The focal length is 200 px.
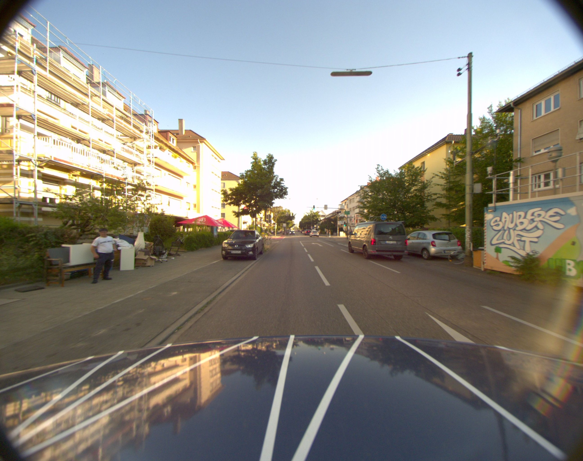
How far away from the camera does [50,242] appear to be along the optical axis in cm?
590

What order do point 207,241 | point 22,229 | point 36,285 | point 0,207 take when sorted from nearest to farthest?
1. point 36,285
2. point 22,229
3. point 0,207
4. point 207,241

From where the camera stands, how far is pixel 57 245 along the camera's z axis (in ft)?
19.9

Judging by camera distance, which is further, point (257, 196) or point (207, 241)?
point (207, 241)

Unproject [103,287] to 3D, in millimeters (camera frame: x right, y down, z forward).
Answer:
(-5411, 1566, 5863)

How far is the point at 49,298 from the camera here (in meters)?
4.93

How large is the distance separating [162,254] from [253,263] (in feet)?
15.1

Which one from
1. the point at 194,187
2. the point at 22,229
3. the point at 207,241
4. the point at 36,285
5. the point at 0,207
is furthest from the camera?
the point at 194,187

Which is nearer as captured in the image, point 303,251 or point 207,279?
point 207,279

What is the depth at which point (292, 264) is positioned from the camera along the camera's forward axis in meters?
10.0

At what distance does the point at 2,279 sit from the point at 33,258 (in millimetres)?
788

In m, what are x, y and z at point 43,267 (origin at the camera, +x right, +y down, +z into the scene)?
(-6.37, 0.88, 5.23)

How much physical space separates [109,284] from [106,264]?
0.64m

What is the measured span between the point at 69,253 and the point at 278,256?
9.19 metres

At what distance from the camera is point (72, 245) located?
6426mm

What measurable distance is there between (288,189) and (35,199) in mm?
14120

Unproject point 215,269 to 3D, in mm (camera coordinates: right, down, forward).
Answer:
(-3302, 1573, 8801)

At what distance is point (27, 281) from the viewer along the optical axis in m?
5.77

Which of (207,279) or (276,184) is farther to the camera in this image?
(276,184)

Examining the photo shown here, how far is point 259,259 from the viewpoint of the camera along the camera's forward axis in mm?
11707

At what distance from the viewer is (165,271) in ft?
26.5

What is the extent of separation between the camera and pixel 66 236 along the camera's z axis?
6279 millimetres

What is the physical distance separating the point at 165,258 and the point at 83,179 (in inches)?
300
